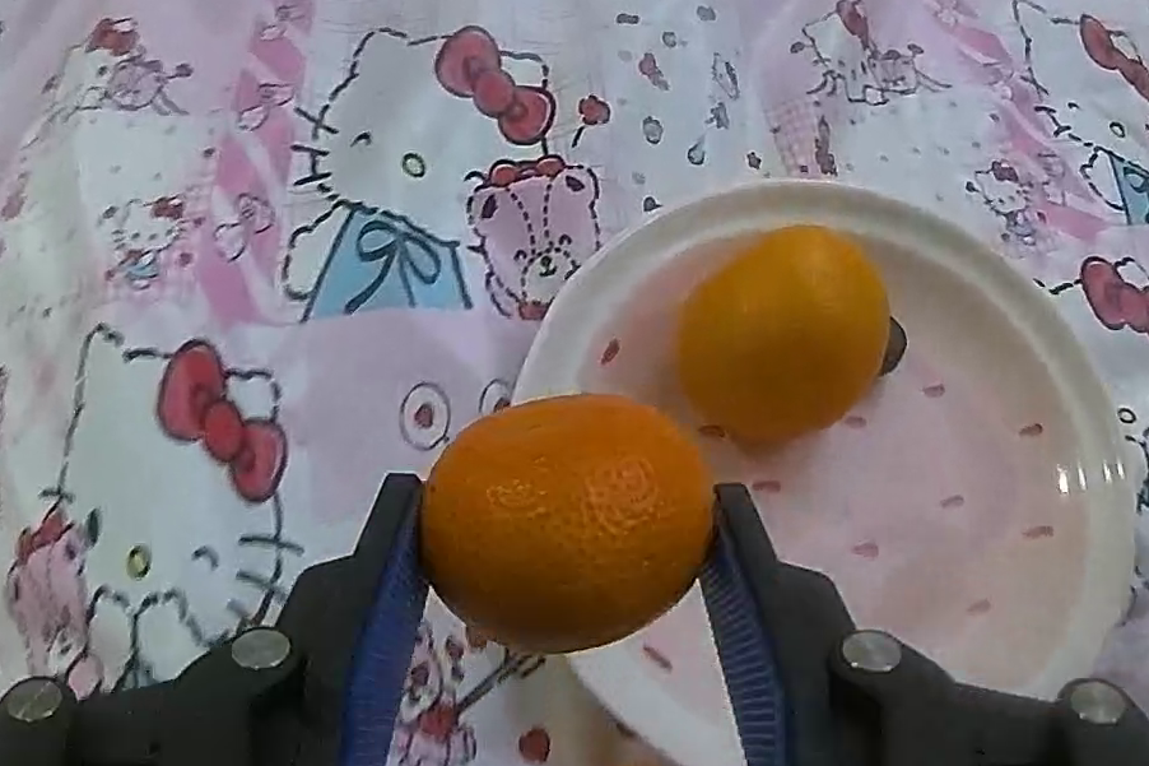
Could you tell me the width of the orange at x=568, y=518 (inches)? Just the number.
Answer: 1.6
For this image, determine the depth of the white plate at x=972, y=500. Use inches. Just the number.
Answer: 8.9
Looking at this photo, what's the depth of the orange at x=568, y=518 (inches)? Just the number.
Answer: 3.8
